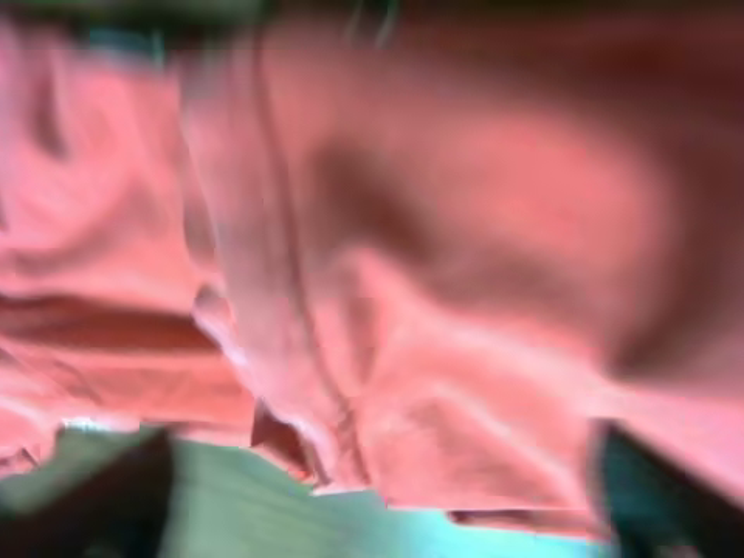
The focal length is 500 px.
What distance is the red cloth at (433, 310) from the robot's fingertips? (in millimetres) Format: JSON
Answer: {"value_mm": 66}
